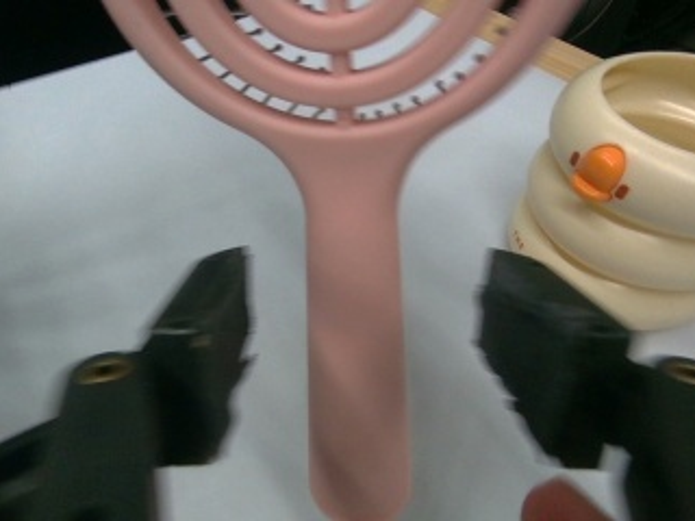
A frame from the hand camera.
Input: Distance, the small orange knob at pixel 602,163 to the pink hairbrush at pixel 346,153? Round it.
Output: Just about 0.13 meters.
